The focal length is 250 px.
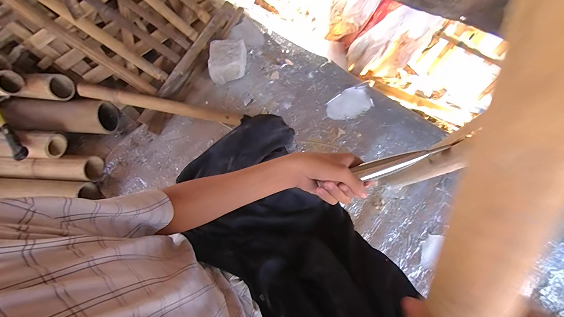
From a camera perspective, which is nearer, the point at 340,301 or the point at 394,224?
the point at 340,301

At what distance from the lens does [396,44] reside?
124.5 cm

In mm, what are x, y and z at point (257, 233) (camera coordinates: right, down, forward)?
(-55, 170, 556)

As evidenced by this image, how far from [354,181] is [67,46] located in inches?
35.37

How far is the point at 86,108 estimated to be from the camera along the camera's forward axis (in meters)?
0.73

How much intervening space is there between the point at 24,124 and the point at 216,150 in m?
0.59

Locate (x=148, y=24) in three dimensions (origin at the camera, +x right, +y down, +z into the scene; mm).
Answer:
(-469, -470, 864)

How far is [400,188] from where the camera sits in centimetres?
74.3

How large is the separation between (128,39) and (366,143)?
83.1 centimetres

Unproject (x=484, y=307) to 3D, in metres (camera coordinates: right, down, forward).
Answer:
(0.168, 0.124, 0.204)

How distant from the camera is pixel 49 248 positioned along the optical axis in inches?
7.62

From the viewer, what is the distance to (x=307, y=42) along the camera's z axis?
4.950 feet

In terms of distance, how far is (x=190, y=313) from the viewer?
0.819ft

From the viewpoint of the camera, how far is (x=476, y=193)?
198 millimetres

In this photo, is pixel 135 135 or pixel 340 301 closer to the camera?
pixel 340 301

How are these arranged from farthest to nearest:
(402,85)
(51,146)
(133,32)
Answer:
(402,85)
(133,32)
(51,146)

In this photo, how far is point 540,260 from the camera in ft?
2.17

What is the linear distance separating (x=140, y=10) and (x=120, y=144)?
44.5cm

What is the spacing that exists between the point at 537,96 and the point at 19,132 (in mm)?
1045

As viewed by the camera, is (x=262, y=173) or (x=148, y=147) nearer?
(x=262, y=173)

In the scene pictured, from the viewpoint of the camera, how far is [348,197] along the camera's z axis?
0.41 metres

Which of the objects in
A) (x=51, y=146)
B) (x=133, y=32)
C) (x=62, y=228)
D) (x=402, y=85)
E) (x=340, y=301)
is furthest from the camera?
(x=402, y=85)

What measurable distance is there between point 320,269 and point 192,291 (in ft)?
1.05
